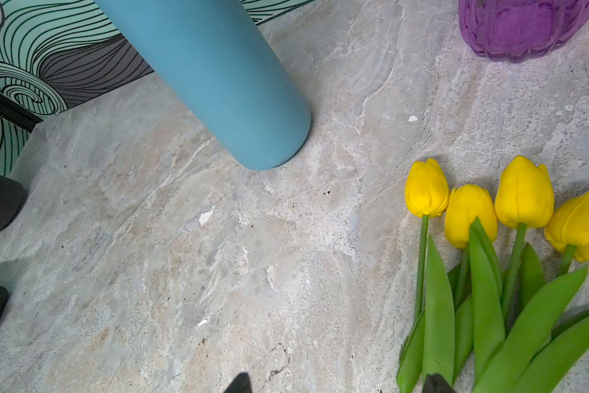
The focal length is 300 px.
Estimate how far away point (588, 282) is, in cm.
19.8
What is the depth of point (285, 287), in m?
0.278
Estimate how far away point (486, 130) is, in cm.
26.8
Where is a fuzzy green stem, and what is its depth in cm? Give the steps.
Pixel: (520, 226)
Opposite edges: (503, 314), (523, 222)
Apparent size = √((523 - 503)² + (314 - 222)²) = 94 px
Real size ≈ 5.9 cm
Distance from the camera = focal length · real size / apparent size = 300 · 5.9 / 94 = 18.8 cm
